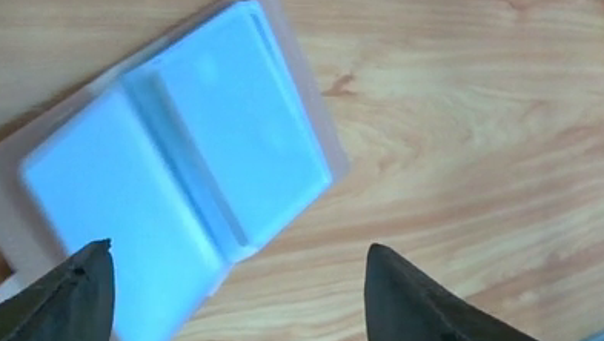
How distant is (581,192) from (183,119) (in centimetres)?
35.2

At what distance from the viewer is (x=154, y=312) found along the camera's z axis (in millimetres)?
251

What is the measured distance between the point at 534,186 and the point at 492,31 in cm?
11.5

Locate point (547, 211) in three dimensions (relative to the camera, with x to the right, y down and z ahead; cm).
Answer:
(17.0, 2.9, 47.8)

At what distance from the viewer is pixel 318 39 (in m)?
0.323

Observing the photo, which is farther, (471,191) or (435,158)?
(471,191)

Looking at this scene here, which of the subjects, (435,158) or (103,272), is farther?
(435,158)

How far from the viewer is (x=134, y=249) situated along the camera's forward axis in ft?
0.808

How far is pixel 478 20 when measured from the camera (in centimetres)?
40.5

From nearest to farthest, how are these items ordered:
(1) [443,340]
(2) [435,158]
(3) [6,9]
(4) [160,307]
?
(1) [443,340] < (3) [6,9] < (4) [160,307] < (2) [435,158]

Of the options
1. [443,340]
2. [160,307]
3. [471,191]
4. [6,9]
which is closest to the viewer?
[443,340]

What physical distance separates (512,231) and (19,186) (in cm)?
32.8

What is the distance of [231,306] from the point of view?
0.994ft

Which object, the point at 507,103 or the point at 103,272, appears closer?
the point at 103,272

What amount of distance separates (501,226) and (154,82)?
0.273m

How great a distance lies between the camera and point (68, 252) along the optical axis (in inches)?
8.99

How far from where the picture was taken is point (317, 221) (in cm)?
33.4

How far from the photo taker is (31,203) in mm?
232

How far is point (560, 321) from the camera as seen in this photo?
50.5 cm

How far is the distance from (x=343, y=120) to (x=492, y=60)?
0.129 meters

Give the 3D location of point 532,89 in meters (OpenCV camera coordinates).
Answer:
(0.149, -0.053, 0.449)

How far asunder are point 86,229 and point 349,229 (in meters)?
0.155

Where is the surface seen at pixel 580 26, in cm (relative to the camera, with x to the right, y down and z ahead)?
(19.3, -10.0, 48.2)
